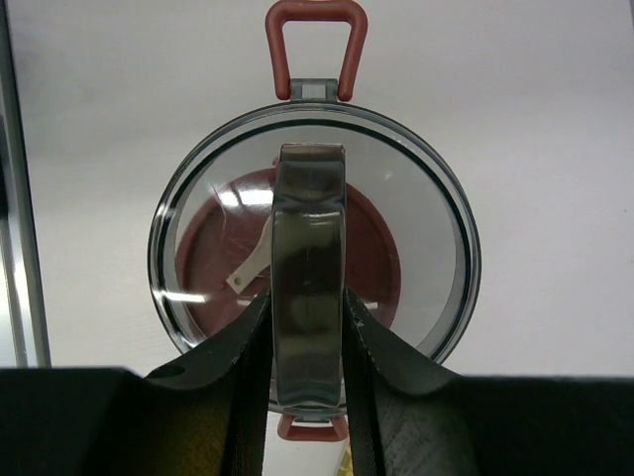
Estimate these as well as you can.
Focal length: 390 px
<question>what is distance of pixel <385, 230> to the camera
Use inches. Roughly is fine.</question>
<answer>7 in or so.</answer>
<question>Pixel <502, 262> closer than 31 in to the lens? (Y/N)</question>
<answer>Y.</answer>
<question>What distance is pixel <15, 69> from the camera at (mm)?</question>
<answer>390 mm, roughly.</answer>
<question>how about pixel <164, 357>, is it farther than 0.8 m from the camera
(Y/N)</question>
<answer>N.</answer>
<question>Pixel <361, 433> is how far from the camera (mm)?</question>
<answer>Close to 83 mm.</answer>
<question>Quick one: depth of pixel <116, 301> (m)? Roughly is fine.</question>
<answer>Around 0.40 m.</answer>
